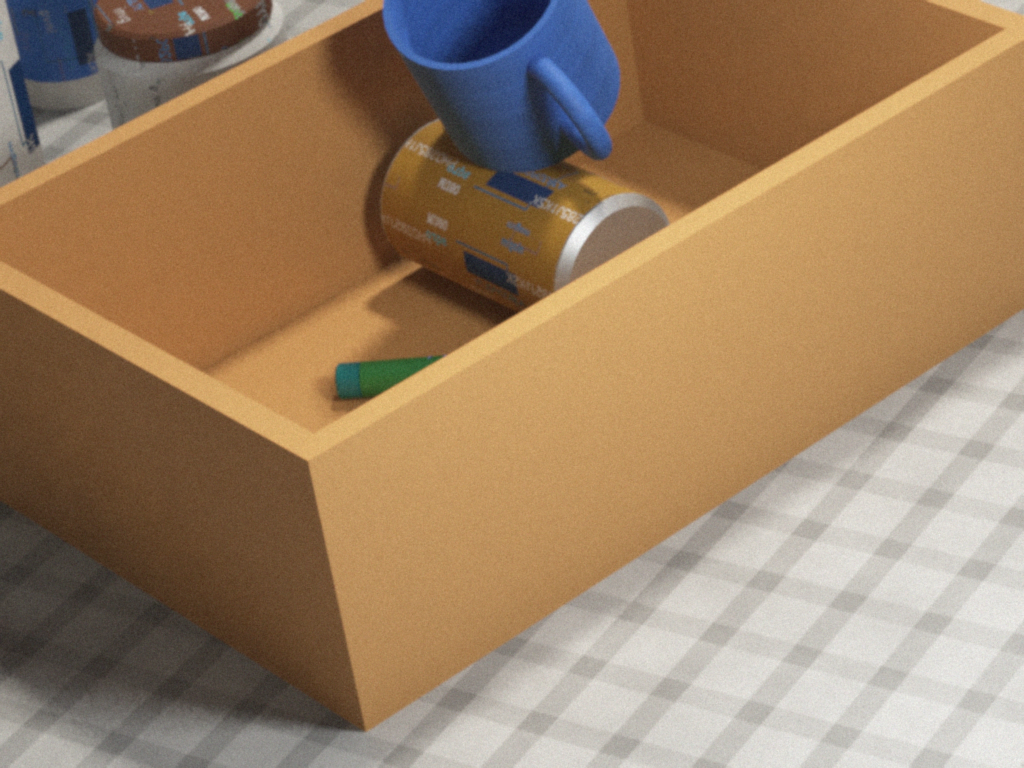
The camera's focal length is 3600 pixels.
From the look of it, the can near (507, 220) is 4.9 ft from the camera.
Measured in 3D, the distance from the mug near (515, 86) to the can near (507, 220) is 0.2 ft.
The distance of the spot at (182, 491) from the spot at (858, 234) is about 0.9 ft.
The camera sees the mug near (515, 86) at a depth of 4.7 ft.
The distance between the camera and the spot at (306, 277) comes out to 5.1 ft.
From the lens, the spot at (0, 765) is about 4.3 ft away.
The depth of the spot at (480, 183) is 4.9 ft.
